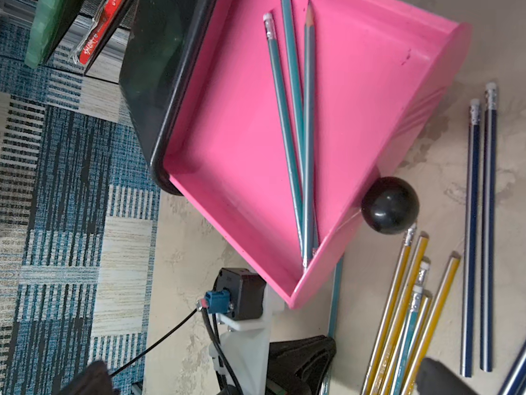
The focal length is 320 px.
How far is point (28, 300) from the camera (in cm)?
65.6
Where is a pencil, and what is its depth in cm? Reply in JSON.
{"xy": [267, 18], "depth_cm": 24.2}
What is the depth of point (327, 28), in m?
0.22
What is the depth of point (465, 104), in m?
0.25
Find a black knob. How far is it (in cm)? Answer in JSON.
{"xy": [390, 205], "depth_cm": 17.4}
